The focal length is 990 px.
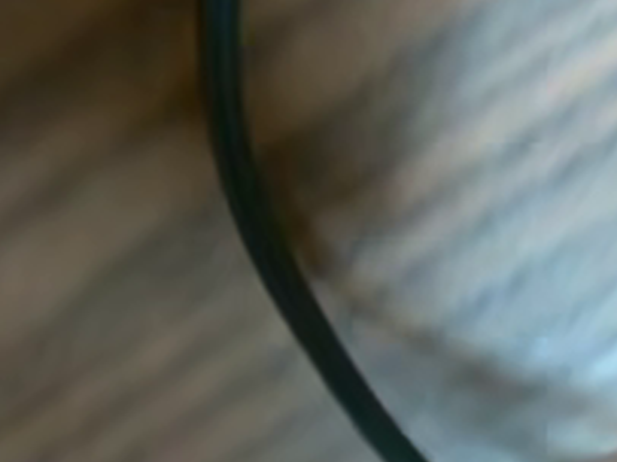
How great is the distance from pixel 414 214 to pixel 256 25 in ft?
0.088

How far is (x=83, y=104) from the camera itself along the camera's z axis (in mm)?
110

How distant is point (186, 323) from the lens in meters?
0.122

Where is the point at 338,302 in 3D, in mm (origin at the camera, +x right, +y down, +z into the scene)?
(4, 9, 120)

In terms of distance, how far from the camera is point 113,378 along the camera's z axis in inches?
4.94

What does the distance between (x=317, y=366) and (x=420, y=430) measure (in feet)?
0.057

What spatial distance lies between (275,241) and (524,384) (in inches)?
1.48

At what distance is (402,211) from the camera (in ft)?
0.377

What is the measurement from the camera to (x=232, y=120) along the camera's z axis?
0.358 feet

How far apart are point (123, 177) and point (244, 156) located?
0.044ft

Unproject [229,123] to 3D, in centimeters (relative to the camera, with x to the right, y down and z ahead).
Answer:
(-0.7, -1.1, 10.9)

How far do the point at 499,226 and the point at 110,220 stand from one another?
0.141 feet

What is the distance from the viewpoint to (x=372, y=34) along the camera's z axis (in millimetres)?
106

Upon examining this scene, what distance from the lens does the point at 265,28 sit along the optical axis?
4.19 inches

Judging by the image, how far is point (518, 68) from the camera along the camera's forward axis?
0.107 metres

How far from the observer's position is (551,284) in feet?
0.389

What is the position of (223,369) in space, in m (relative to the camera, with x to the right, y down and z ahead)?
(-0.010, 0.017, 0.125)
